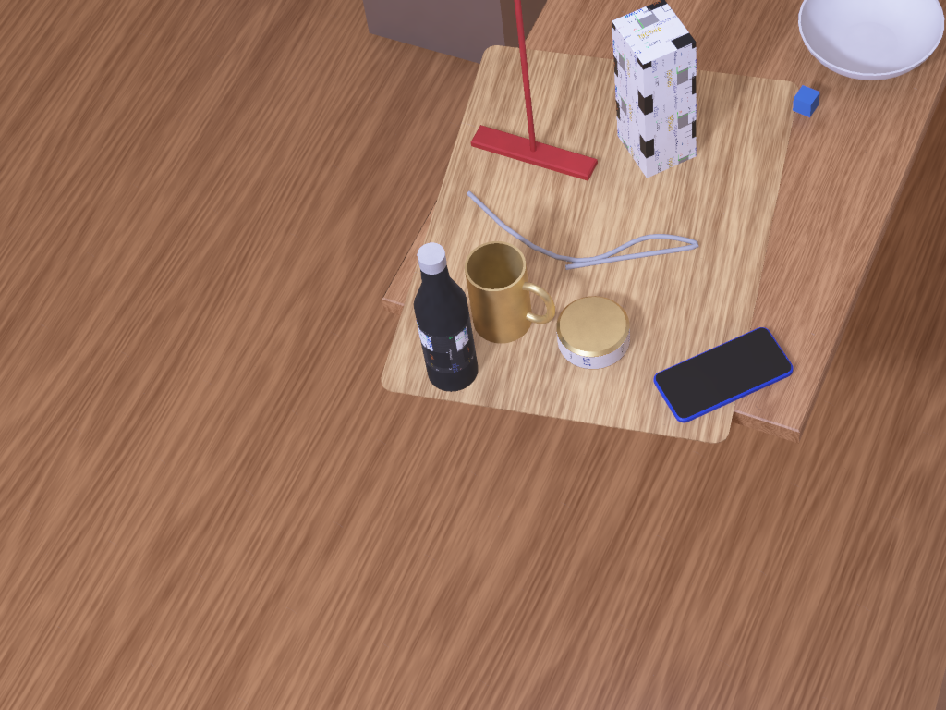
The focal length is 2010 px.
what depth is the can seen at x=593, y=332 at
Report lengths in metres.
2.32
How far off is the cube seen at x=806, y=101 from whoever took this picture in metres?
2.50
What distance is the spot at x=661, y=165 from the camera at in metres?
2.48
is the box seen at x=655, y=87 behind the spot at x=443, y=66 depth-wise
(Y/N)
N
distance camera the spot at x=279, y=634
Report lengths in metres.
2.94
